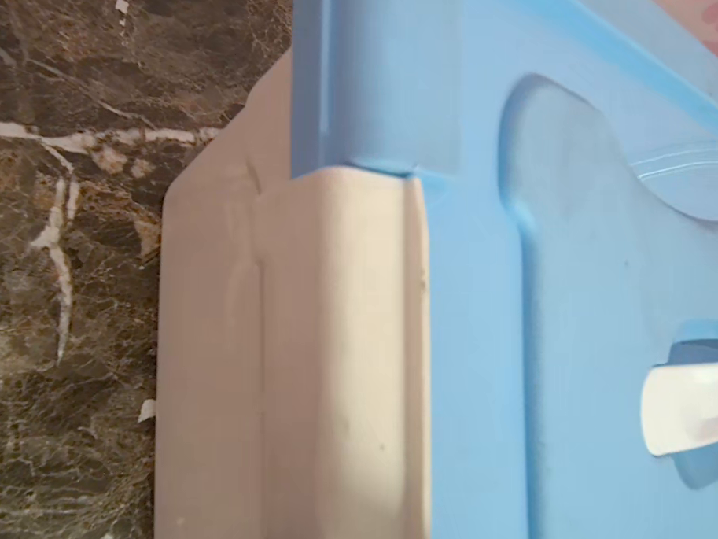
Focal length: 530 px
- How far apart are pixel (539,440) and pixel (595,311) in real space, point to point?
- I'd say 1.5 inches.
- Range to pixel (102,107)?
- The camera is 9.3 inches from pixel (102,107).
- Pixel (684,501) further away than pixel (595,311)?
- Yes
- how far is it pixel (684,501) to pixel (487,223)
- It's about 4.8 inches.
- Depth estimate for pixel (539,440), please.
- Depth: 4.9 inches.
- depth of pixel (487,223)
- That's 4.6 inches.
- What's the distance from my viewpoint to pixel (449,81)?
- Close to 4.1 inches.
